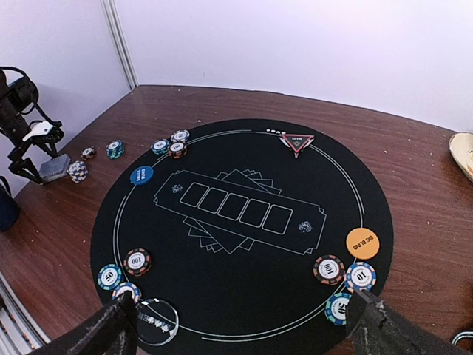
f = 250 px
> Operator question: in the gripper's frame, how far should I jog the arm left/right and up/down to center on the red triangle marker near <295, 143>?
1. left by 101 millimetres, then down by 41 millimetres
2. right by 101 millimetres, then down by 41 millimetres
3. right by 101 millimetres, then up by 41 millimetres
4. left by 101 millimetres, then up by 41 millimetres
2. right by 101 millimetres, then down by 41 millimetres
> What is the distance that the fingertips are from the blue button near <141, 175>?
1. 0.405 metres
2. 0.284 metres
1. 0.405 metres
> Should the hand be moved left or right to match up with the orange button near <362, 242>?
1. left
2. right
2. right
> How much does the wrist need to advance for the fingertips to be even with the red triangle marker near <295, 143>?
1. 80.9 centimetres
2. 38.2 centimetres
2. 38.2 centimetres
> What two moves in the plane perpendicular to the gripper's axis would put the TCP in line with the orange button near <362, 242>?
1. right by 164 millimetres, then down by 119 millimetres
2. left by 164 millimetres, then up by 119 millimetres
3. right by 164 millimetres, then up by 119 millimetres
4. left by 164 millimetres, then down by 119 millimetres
1. right by 164 millimetres, then down by 119 millimetres
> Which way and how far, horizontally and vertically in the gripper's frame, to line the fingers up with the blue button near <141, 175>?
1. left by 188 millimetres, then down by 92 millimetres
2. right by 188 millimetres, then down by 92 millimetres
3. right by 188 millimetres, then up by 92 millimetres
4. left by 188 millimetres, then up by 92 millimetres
1. left by 188 millimetres, then down by 92 millimetres
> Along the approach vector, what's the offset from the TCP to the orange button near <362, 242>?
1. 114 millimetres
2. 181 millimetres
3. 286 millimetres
2. 181 millimetres
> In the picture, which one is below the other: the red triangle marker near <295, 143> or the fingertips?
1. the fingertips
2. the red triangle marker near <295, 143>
1. the fingertips
